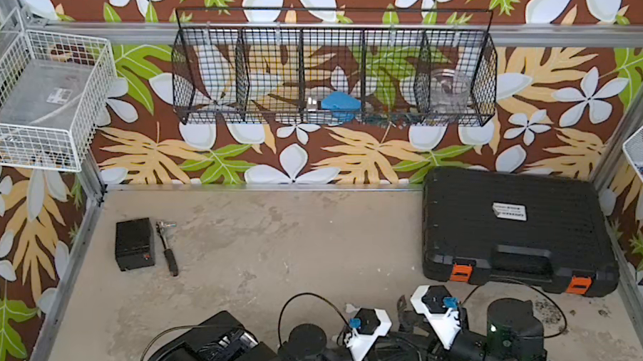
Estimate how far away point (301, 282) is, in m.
1.069
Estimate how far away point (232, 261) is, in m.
1.108
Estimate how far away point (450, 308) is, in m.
0.715
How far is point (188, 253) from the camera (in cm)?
111.4
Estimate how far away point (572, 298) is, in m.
1.045
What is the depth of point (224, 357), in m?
0.617
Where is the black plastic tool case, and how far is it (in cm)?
(508, 223), 107.6 cm
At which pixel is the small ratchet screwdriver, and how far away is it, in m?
(162, 227), 1.135 m
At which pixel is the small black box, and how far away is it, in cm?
(134, 245), 107.7 cm
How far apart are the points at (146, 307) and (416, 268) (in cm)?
55.3
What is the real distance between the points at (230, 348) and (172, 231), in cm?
59.5
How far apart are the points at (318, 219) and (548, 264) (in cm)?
48.7
